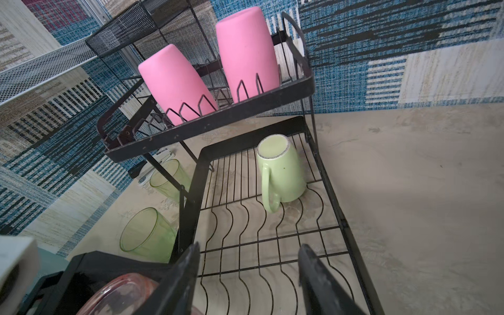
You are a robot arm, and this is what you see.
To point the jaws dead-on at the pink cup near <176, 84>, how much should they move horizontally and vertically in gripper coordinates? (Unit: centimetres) To line the gripper up with the pink cup near <176, 84> in its own frame, it should move 10.2 cm to the left and 6.1 cm up.
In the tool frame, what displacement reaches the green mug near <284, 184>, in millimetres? In the gripper's own frame, the offset from the fingertips to the green mug near <284, 184> is 60 mm to the right, 93 mm down and 196 mm forward.
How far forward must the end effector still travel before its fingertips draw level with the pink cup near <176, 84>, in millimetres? Along the tool axis, the pink cup near <176, 84> sits beyond the tool tip by 194 mm.
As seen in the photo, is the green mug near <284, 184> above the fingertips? Yes.
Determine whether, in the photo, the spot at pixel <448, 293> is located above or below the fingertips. In the photo, the spot at pixel <448, 293> is below the fingertips.
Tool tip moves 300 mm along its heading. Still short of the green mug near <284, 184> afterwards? No.
